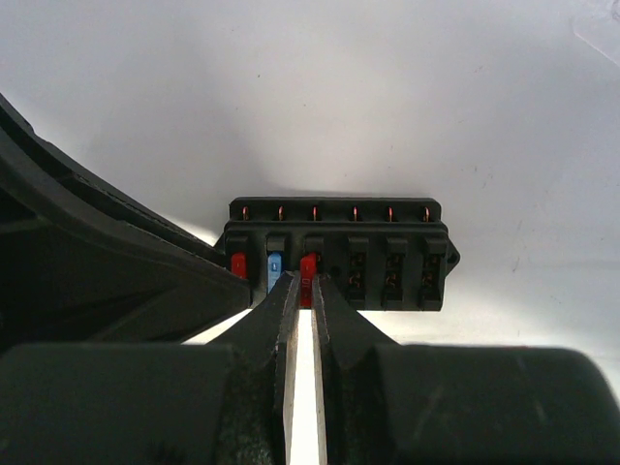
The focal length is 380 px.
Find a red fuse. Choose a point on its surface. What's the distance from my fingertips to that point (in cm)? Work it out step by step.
Where the fingertips would meet: at (298, 281), depth ≈ 14.9 cm
Red fuse: at (308, 262), depth ≈ 14.6 cm
Forward = object depth − fingertip depth = 14.6 − 14.9 = -0.3 cm
Right of the fingertips ≈ 0.4 cm
Down from the fingertips ≈ -0.8 cm
Straight-line distance = √(forward² + right² + down²) = √((-0.3)² + 0.4² + (-0.8)²) = 0.9 cm
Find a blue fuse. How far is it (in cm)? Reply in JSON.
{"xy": [274, 261], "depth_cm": 14.8}
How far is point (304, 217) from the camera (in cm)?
16.4
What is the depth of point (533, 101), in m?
0.162
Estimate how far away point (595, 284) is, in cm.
18.3
